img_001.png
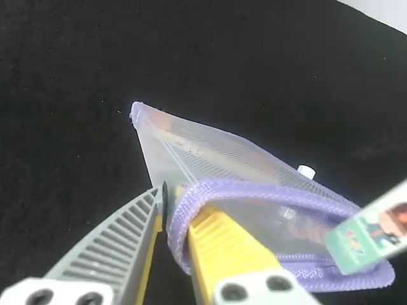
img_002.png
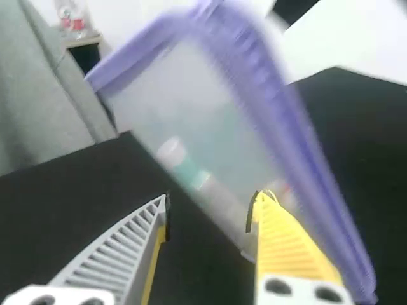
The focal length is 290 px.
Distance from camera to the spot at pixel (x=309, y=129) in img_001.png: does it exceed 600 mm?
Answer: No.
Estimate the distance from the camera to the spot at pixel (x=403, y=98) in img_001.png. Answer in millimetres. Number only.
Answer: 420
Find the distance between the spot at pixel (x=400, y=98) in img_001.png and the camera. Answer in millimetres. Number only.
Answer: 419
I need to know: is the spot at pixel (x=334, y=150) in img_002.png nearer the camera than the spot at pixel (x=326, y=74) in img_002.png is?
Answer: Yes.
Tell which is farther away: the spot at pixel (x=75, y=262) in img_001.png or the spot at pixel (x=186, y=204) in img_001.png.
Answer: spot at pixel (x=186, y=204) in img_001.png
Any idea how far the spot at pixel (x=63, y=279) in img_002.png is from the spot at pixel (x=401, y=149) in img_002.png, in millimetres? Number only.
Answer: 495
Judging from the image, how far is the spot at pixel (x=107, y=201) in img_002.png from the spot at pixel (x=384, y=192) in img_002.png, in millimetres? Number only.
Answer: 349
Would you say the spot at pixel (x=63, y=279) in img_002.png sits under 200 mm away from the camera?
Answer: Yes.
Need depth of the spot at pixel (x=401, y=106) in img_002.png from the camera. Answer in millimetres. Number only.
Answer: 557
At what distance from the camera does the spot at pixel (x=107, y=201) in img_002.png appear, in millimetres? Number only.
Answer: 379
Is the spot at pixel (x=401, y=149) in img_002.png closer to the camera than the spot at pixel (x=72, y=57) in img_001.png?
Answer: No.
